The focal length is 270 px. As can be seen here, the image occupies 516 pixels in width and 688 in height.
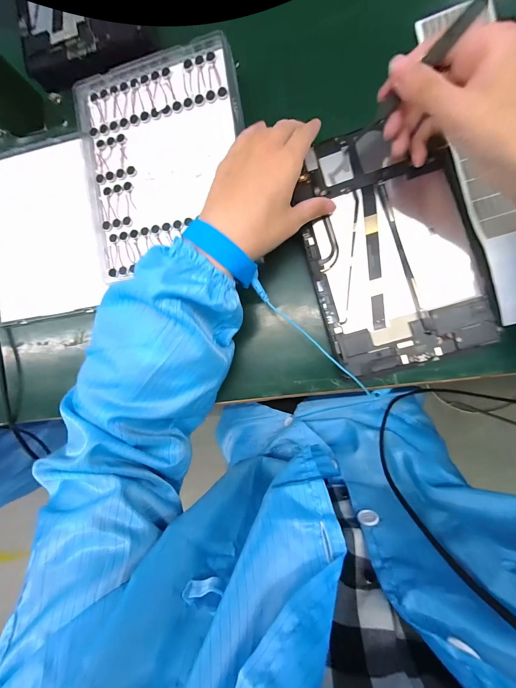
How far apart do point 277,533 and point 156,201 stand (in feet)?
1.03

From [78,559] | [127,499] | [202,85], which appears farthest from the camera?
[202,85]

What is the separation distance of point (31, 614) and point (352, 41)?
0.61 metres

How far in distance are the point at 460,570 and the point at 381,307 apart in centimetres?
21.5

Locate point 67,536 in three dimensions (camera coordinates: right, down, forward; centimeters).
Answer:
(-13.7, 13.9, 19.7)

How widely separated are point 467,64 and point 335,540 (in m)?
0.35

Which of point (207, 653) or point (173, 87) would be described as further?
point (173, 87)

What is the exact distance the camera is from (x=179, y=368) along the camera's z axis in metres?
0.23

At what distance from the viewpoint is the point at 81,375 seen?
23.8 cm

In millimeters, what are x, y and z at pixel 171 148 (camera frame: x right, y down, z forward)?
(-87, -197, 275)

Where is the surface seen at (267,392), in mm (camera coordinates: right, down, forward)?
(10, 52, 297)

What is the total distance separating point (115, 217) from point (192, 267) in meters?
0.15

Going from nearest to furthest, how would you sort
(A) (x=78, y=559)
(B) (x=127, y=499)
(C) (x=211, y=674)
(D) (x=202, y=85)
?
1. (C) (x=211, y=674)
2. (A) (x=78, y=559)
3. (B) (x=127, y=499)
4. (D) (x=202, y=85)

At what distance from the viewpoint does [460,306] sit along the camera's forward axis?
0.834 feet

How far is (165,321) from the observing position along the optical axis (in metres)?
0.21

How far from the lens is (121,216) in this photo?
28.5cm

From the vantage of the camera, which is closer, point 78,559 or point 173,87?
point 78,559

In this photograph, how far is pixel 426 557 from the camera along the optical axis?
21.9cm

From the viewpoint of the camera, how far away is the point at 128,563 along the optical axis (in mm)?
194

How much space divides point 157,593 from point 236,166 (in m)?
0.32

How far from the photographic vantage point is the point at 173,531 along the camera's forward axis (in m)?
0.23

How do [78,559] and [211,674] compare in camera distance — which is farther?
[78,559]

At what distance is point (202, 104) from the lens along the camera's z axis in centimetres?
27.1
